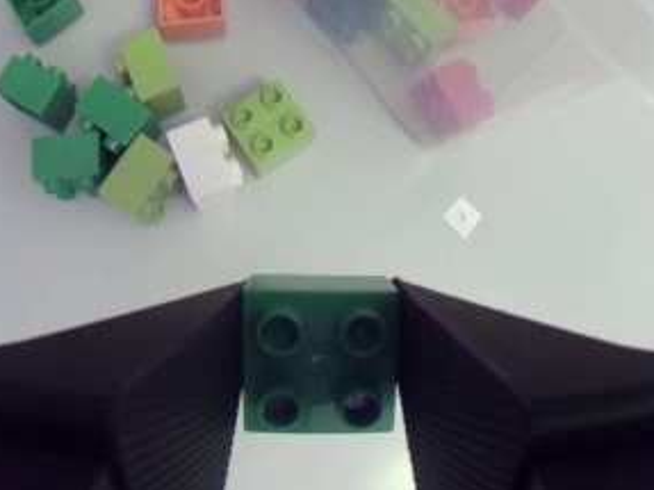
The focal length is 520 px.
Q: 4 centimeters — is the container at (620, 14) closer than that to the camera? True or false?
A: False
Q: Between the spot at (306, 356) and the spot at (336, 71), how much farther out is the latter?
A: About 15.6 centimeters
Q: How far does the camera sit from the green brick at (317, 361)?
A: About 9.5 centimeters
